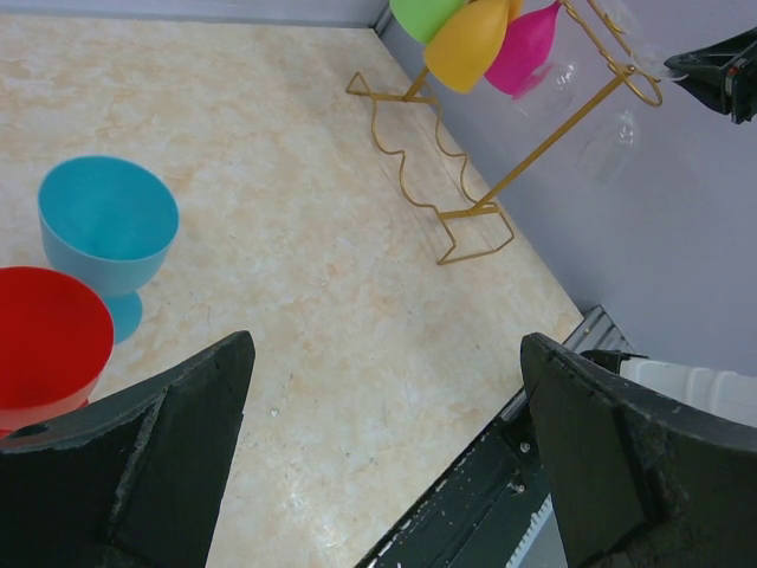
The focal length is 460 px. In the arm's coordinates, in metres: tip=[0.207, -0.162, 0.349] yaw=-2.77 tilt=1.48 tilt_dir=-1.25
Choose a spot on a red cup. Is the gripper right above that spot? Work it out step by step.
Red cup: pixel (56, 324)
Spot straight below the gripper: (202, 501)
Gap right in the picture ≈ -0.130 m
Gap up in the picture ≈ 0.073 m
Picture right, in the arm's axes = (cos(yaw), sin(yaw)) = (cos(-2.77), sin(-2.77)) = (-0.932, -0.363)
Picture up, in the arm's axes = (-sin(yaw), cos(yaw)) = (0.363, -0.932)
Move = gap right * picture right + gap up * picture up = -0.130 * (-0.932, -0.363) + 0.073 * (0.363, -0.932) = (0.148, -0.021) m
Goal = tip + move = (0.207, -0.162) + (0.148, -0.021) = (0.355, -0.183) m
Distance to move = sqrt(0.148^2 + (-0.021)^2) = 0.149 m
Lined up (within 0.02 m)? 0.149 >= 0.02, so no
